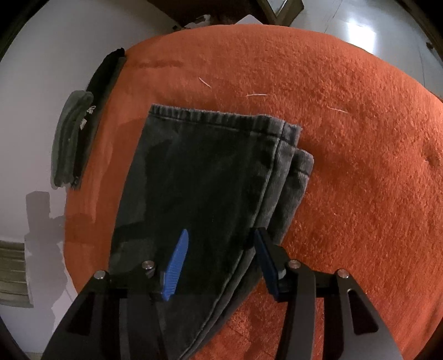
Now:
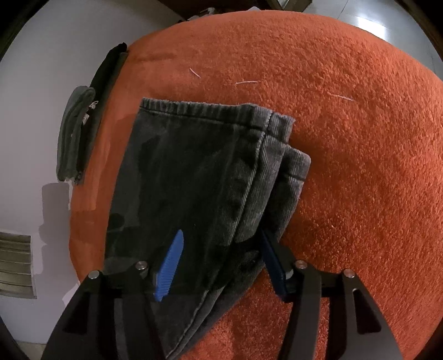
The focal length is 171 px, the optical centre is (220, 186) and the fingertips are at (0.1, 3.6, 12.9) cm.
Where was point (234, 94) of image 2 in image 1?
[245, 105]
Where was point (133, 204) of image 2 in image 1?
[140, 206]
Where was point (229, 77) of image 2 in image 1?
[240, 89]
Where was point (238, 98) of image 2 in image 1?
[249, 108]
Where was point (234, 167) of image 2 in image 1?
[253, 166]
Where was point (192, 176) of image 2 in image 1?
[206, 175]
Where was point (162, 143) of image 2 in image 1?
[174, 146]
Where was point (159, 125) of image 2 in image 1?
[170, 129]
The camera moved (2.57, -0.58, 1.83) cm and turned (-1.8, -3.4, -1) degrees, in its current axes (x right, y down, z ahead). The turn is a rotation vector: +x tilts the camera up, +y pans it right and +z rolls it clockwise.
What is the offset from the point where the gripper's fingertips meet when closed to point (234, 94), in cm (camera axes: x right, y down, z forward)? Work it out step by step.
Same point in image 1: (245, 105)
Lens distortion: too large to triangulate
Estimated depth ≈ 14.0 cm
Right of the camera ≈ 1.2 cm
Down from the camera ≈ -8.4 cm
Offset = (right, down, depth) - fingertips = (1.2, -8.4, 14.0) - (0.1, 3.6, 12.9) = (1.1, -12.0, 1.1) cm
Between the fingers? no
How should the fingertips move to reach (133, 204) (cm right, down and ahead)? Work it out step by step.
Same point in image 1: (140, 206)
Lens distortion: too large to triangulate
Estimated depth ≈ 21.8 cm
Right of the camera ≈ -12.4 cm
Down from the camera ≈ 2.5 cm
Offset = (right, down, depth) - fingertips = (-12.4, 2.5, 21.8) - (0.1, 3.6, 12.9) = (-12.5, -1.1, 8.9) cm
Between the fingers? no
